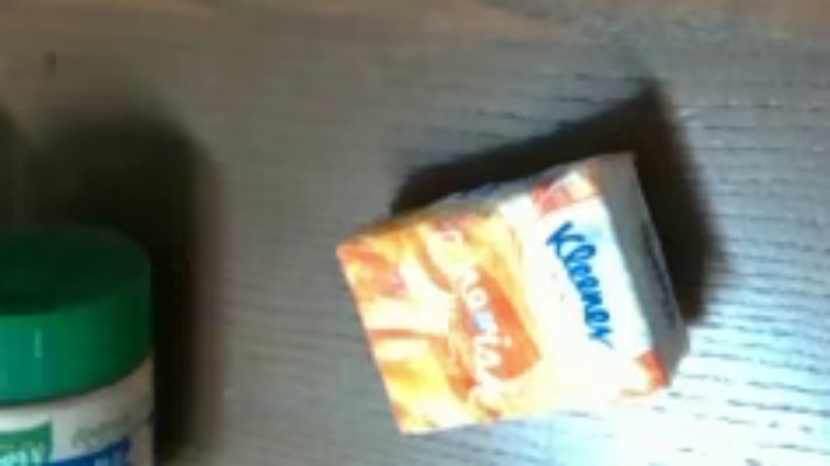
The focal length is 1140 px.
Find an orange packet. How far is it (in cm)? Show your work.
Position in the image: (509, 282)
Edges: (372, 346), (662, 264)
Span in the image = √((662 - 372)² + (346 - 264)²) = 301 px
Real span ≈ 7.4 cm
Distance = focal length × real span / span in the image = 1140 × 7.4 / 301 = 28.0 cm
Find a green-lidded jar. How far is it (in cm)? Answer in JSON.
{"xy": [12, 299], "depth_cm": 28.4}
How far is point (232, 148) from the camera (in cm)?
31.2
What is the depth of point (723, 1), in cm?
25.7
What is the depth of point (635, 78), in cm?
26.8
